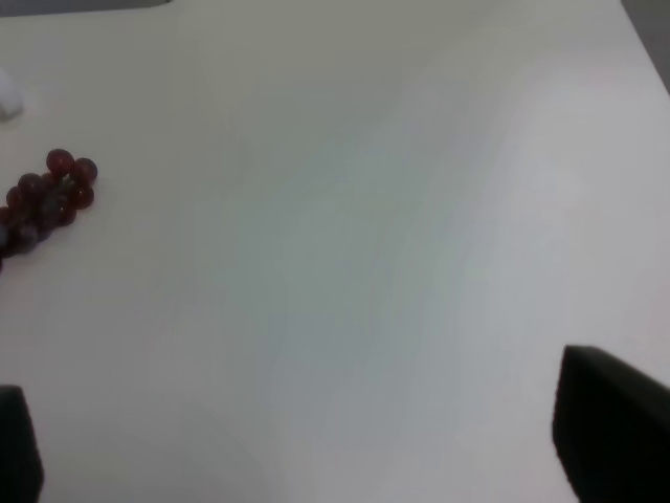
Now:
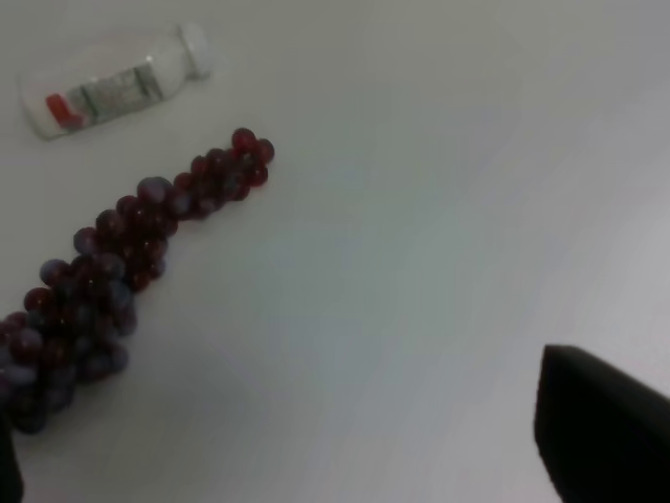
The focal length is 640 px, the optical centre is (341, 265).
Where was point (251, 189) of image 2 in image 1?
[78, 212]
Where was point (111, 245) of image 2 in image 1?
out of view
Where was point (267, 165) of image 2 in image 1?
[92, 184]
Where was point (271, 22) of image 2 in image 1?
[80, 54]
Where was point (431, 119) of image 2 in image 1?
[256, 118]
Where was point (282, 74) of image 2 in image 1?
[97, 100]
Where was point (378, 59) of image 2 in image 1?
[194, 72]
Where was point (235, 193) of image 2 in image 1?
[56, 217]
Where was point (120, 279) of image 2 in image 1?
out of view
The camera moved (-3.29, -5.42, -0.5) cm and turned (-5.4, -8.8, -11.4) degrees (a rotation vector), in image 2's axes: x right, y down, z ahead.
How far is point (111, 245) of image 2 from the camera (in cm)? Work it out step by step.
Match in image 1: out of view, so can't triangulate
Depth ≈ 41.6 cm
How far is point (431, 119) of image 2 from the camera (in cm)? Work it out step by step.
Match in image 1: (256, 118)
Lens distortion: small
With the camera's turn undone = (256, 118) rotated by (5.4, 8.8, 11.4) degrees = (391, 50)
Parallax in y = 50 - 119 = -69 px
Pixels from centre = 50 - 265 = -215 px
Depth = (focal length * move down - pixels from centre * move ahead) / parallax = (640 * (-5.42) - (-215) * (-0.5)) / (-69) = (-3468.8 - 107.5) / (-69) = -3576.3 / (-69) = 51.8 cm
